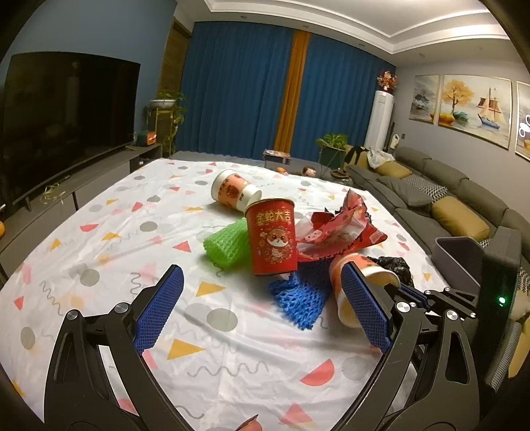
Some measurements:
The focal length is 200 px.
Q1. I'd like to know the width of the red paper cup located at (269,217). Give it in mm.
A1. About 53 mm

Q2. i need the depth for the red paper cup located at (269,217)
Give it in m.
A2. About 0.226 m

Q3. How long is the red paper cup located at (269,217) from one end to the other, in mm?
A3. About 85 mm

